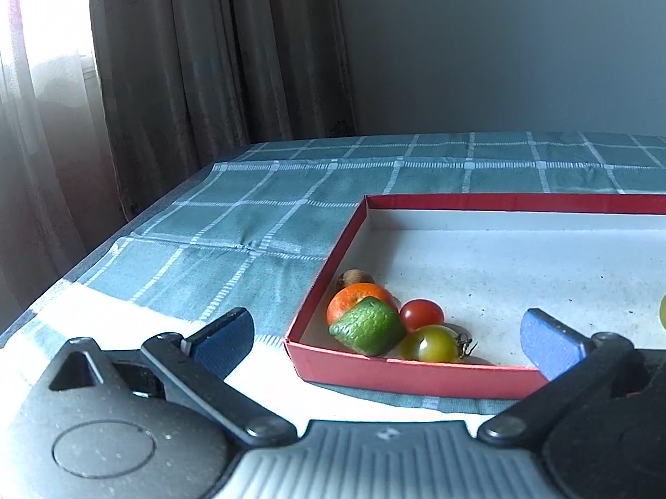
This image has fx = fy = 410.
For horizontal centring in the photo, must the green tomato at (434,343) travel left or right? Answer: left
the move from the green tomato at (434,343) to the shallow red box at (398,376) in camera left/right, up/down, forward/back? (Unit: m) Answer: 0.018 to the left, 0.017 down and 0.003 back
